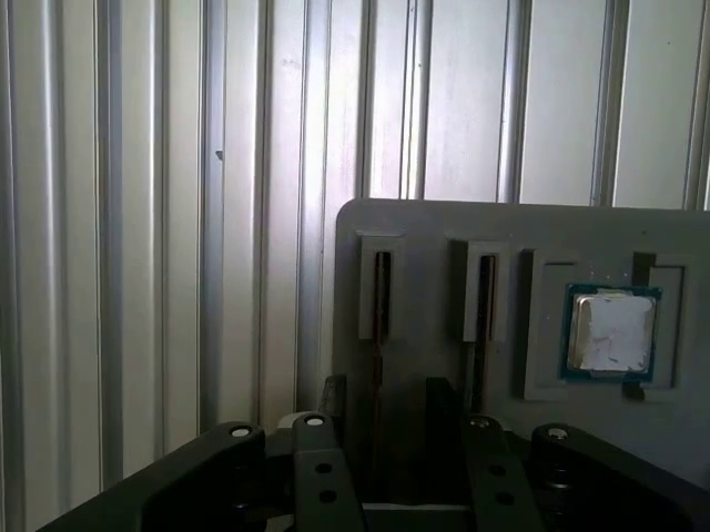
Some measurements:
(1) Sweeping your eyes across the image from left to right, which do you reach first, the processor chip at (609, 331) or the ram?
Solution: the ram
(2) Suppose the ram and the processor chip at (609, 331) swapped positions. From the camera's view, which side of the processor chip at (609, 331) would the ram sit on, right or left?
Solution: right
